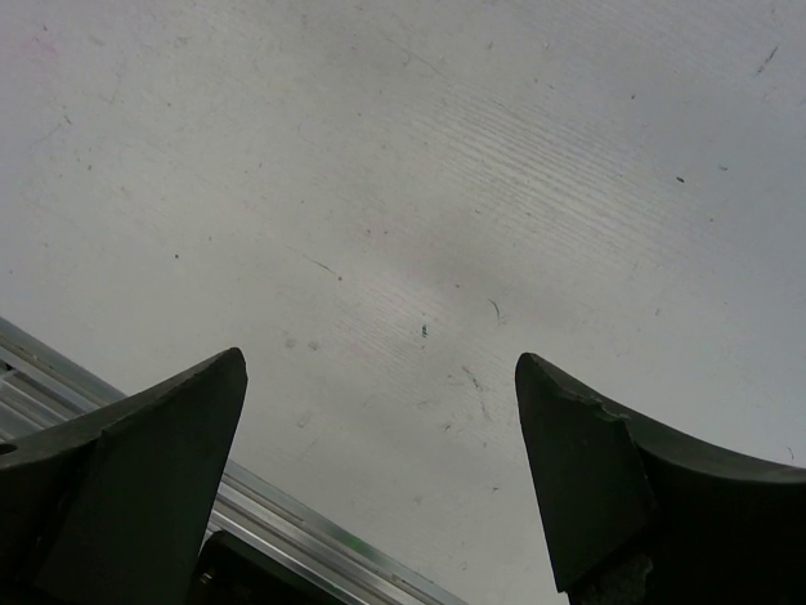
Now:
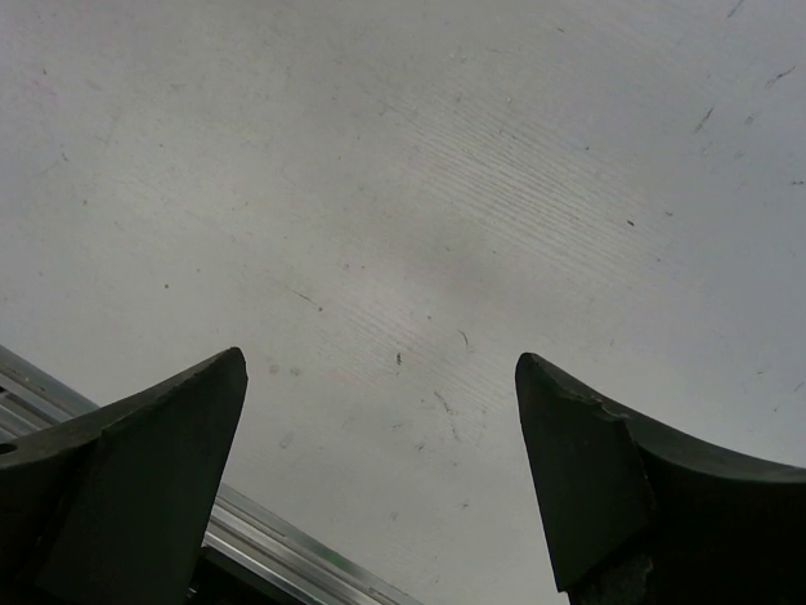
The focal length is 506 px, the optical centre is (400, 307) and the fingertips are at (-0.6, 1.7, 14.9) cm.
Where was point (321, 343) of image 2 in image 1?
[340, 316]
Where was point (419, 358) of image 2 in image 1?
[446, 330]
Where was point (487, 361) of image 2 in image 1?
[520, 332]
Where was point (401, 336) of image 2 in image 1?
[426, 307]
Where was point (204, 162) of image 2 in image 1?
[214, 122]
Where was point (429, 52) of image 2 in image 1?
out of view
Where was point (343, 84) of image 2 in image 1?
[363, 32]
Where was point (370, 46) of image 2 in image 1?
out of view
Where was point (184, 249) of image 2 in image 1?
[195, 216]
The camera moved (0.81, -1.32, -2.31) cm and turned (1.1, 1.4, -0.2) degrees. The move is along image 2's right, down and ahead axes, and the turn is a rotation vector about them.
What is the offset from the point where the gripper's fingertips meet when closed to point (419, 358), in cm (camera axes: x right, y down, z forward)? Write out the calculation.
Same point in image 1: (446, 330)
Lens distortion: small
Corrected for the turn = (446, 330) rotated by (-1.1, -1.4, 0.2) degrees = (434, 340)
Disparity in y = 340 - 358 = -18 px
Pixels from centre = 340 - 307 = 33 px
Depth = (focal length · move down - pixels from centre · move ahead) / disparity = (506 · (-1.32) - 33 · (-2.31)) / (-18) = (-667.92 - (-76.23)) / (-18) = -591.69 / (-18) = 32.9 cm
Right of the camera = (x - centre x) · depth / focal length = (419 - 400) · 32.9 / 506 = 1.2 cm
Down from the camera = (y - centre y) · depth / focal length = (358 - 307) · 32.9 / 506 = 3.3 cm
From the fingertips = (right, down, depth) - fingertips = (1.2, 3.3, 32.9) - (-0.6, 1.7, 14.9) = (1.8, 1.6, 18.0) cm
If I closed now, would that point be between the fingertips? no
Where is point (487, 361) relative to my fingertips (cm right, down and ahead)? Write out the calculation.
Same point in image 1: (520, 332)
Lens distortion: small
Corrected for the turn = (520, 332) rotated by (-1.1, -1.4, 0.2) degrees = (507, 342)
Disparity in x = 507 - 487 = 20 px
Pixels from centre = 507 - 400 = 107 px
Depth = (focal length · move right - pixels from centre · move ahead) / disparity = (506 · 0.81 - 107 · (-2.31)) / 20 = (409.86 - (-247.17)) / 20 = 657.03 / 20 = 32.9 cm
Right of the camera = (x - centre x) · depth / focal length = (487 - 400) · 32.9 / 506 = 5.7 cm
Down from the camera = (y - centre y) · depth / focal length = (361 - 307) · 32.9 / 506 = 3.5 cm
From the fingertips = (right, down, depth) - fingertips = (5.7, 3.5, 32.9) - (-0.6, 1.7, 14.9) = (6.3, 1.8, 18.0) cm
If I closed now, would that point be between the fingertips? no
